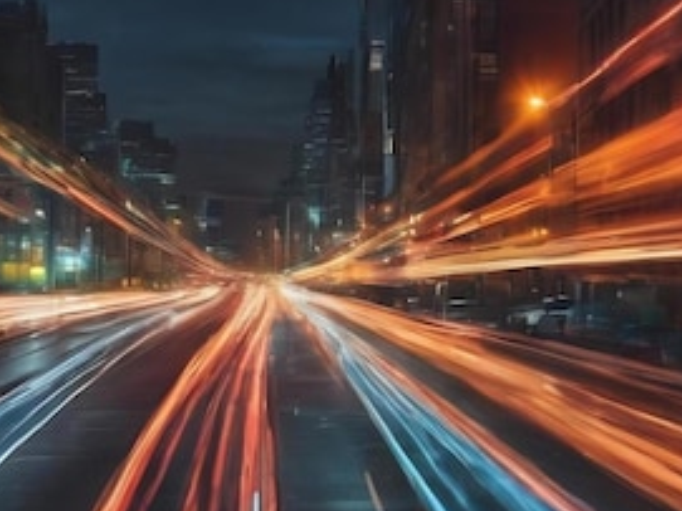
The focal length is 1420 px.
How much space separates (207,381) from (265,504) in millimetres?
14172

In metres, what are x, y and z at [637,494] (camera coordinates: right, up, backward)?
(2.61, -2.13, -13.00)

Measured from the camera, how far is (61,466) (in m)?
14.1

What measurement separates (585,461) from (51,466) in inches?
219

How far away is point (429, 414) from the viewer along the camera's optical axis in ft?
66.8

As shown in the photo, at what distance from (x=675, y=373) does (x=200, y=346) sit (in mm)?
14253

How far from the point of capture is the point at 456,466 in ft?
48.2

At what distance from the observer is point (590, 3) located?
234 feet

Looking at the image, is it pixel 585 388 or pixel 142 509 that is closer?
pixel 142 509

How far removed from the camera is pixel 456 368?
30.4 m

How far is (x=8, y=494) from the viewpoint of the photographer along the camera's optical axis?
1225 centimetres

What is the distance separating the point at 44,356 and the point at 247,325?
2133 centimetres

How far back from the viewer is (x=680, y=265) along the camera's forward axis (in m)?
49.1

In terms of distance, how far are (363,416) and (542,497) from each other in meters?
7.42

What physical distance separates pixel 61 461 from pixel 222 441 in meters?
2.55

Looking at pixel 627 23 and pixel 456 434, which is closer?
pixel 456 434

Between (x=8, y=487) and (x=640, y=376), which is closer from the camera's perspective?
(x=8, y=487)

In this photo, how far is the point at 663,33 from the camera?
54437 millimetres

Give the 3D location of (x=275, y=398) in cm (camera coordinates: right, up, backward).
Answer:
(-105, -229, -2273)

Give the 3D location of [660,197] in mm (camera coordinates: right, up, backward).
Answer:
(11047, 2007, -51305)

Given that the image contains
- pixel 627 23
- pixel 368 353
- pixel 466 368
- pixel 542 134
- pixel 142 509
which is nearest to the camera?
pixel 142 509

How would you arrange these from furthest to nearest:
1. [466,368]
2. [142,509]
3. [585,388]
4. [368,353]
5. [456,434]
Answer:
[368,353] → [466,368] → [585,388] → [456,434] → [142,509]

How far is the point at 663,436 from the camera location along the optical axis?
714 inches
